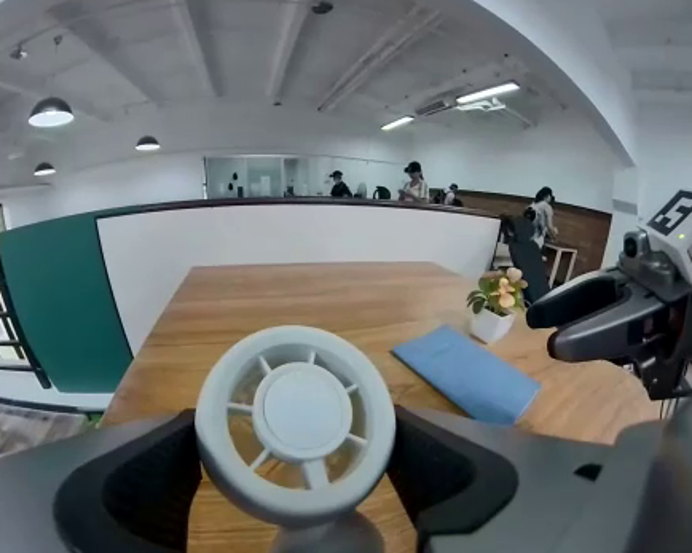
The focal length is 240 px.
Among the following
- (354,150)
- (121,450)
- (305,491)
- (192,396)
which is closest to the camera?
(121,450)

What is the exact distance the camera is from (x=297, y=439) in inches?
3.02

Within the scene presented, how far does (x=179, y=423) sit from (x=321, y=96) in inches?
261.80

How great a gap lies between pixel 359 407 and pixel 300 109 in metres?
6.736

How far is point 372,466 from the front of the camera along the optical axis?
79mm

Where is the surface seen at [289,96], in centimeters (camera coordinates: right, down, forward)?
(-114.5, -435.5, 494.5)

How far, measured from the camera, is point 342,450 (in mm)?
85

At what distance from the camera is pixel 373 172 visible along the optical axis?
256.72 inches

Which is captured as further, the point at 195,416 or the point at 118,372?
the point at 118,372

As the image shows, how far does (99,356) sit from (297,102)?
6462mm

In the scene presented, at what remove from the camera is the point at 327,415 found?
88 mm

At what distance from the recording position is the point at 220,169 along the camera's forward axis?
16.589 ft

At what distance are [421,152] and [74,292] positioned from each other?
7.304 m

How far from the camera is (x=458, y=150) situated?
5.340m

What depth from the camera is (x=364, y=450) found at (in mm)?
83

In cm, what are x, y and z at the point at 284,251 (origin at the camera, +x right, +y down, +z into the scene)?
(-22.3, -9.6, 86.2)

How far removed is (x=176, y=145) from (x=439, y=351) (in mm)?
6513

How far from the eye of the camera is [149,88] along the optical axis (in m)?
3.154

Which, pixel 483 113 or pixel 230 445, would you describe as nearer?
pixel 230 445

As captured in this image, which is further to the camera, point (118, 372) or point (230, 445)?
point (118, 372)

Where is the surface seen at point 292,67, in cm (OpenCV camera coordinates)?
(-80.4, -404.6, 376.6)

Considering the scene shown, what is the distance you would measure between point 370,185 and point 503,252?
5728 mm

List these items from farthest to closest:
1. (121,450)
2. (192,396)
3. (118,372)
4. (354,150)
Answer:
1. (354,150)
2. (118,372)
3. (192,396)
4. (121,450)
